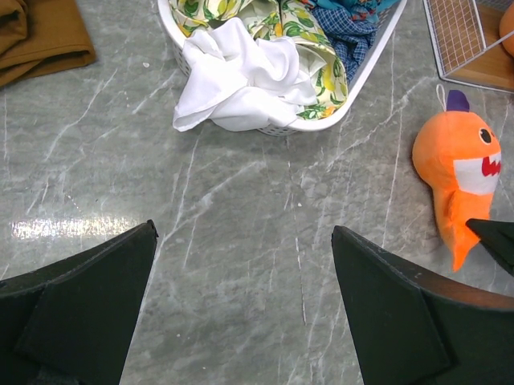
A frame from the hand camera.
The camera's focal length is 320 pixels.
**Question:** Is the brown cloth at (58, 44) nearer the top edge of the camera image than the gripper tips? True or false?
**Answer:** True.

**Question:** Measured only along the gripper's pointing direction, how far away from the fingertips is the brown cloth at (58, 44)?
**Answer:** Around 23.8 cm forward.

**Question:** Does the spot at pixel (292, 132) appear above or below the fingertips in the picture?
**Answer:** In the picture, the spot at pixel (292, 132) is above the fingertips.

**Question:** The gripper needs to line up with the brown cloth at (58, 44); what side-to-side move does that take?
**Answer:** Something like 20.0 cm left.

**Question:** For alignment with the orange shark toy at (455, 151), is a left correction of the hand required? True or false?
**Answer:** False

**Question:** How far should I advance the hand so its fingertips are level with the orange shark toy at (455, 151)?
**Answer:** Something like 23.4 cm.

